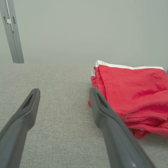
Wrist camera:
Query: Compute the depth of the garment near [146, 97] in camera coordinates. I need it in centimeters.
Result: 23 centimeters
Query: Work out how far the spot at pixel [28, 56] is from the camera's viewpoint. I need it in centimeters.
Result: 73 centimeters
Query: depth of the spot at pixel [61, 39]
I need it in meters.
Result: 0.70 meters
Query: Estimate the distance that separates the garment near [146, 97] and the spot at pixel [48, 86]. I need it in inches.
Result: 8 inches
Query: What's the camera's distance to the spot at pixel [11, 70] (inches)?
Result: 15 inches
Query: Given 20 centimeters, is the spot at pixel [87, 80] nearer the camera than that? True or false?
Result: False
